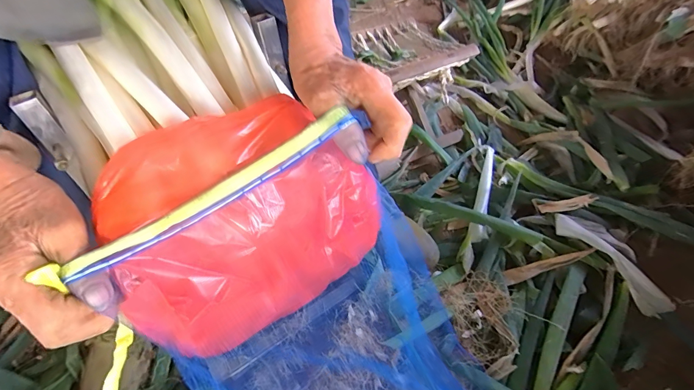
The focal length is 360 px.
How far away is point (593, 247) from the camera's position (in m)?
0.619

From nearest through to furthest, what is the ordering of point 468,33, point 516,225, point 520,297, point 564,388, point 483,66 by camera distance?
point 564,388 < point 520,297 < point 516,225 < point 483,66 < point 468,33

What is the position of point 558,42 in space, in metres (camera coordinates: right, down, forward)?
(0.714, -0.514, 1.220)

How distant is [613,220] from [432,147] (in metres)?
0.385

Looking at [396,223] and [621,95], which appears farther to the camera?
[621,95]

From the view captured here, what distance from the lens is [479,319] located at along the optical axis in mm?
569

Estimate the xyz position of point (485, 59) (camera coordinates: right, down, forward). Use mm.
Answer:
(461, -451, 1200)

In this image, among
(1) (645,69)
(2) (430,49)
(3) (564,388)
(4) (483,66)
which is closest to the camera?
(3) (564,388)

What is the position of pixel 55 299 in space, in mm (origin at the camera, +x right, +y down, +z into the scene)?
(-210, 75, 260)

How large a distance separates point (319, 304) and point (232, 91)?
0.385 m

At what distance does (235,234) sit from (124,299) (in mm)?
118

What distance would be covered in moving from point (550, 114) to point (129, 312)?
1003mm

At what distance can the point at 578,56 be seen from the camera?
116.2cm

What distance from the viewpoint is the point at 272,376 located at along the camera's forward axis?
0.543 meters

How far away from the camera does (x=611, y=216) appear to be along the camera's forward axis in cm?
67.5

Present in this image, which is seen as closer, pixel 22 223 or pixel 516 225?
pixel 22 223

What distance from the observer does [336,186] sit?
1.116 ft

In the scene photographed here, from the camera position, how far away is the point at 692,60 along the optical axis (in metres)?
0.788

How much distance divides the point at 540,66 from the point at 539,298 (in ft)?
3.077

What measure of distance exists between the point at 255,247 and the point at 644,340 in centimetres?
59.8

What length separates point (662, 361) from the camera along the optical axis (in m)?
0.515

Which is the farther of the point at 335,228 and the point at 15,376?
the point at 15,376

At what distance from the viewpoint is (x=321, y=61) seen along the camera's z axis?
308 mm
